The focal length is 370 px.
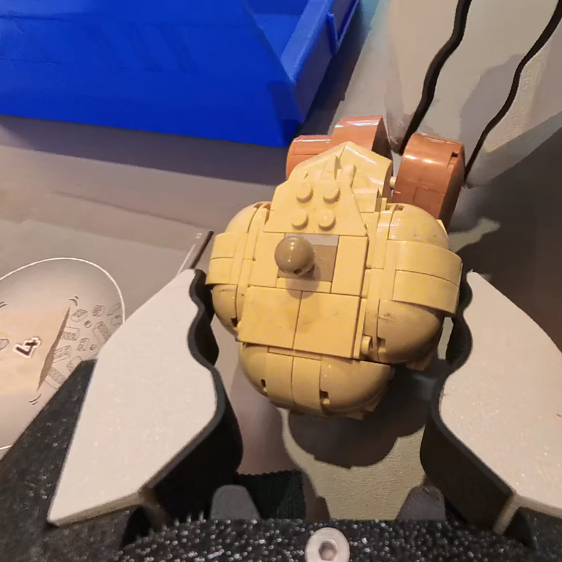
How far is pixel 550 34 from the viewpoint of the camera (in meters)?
0.10

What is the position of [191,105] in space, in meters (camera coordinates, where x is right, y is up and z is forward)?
(-0.051, 0.103, 0.236)

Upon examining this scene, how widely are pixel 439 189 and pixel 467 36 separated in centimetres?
20.8

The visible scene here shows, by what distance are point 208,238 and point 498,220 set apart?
16.1 cm

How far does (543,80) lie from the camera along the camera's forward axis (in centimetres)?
10.8

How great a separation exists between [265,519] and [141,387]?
5.9 cm

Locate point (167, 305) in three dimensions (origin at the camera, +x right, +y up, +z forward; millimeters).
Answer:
(-31, -8, 108)

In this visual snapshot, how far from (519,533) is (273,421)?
123 millimetres

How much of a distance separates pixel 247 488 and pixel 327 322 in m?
0.06

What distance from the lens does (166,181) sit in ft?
0.84

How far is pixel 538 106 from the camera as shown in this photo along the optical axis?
111 millimetres

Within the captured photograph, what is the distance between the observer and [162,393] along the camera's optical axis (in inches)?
3.12

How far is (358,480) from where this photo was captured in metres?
0.14

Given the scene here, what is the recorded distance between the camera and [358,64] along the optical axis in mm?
267

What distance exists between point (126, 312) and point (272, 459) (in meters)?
0.11

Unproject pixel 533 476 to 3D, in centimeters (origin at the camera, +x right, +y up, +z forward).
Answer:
(4.3, -3.3, 5.5)

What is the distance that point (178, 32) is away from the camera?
18.8 centimetres

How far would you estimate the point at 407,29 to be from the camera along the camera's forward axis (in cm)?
12.2
